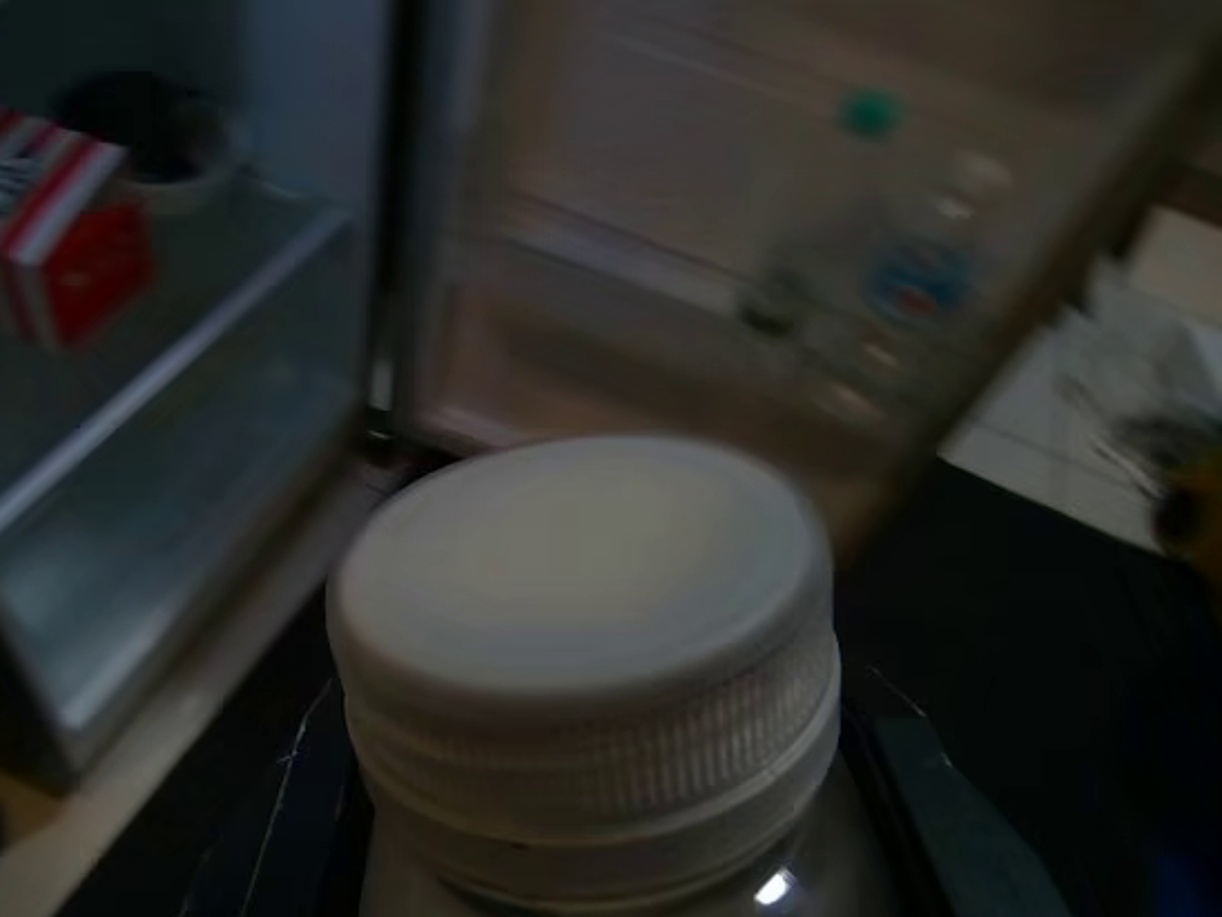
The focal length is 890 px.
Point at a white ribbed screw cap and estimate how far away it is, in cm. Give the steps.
Location: (585, 645)
Opposite edges: (349, 713), (828, 618)
Size in the image = √((828 − 349)² + (713 − 618)²) = 488 px
Actual size ≈ 3.6 cm
Depth = focal length × actual size ÷ size in the image = 890 × 3.6 ÷ 488 = 6.6 cm
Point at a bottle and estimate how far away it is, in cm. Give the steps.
Location: (625, 875)
Opposite edges: (366, 779), (835, 747)
Size in the image = √((835 − 366)² + (779 − 747)²) = 470 px
Actual size ≈ 3.6 cm
Depth = focal length × actual size ÷ size in the image = 890 × 3.6 ÷ 470 = 6.8 cm
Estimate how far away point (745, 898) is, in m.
0.07
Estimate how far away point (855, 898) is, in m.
0.07
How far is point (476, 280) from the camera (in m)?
0.61
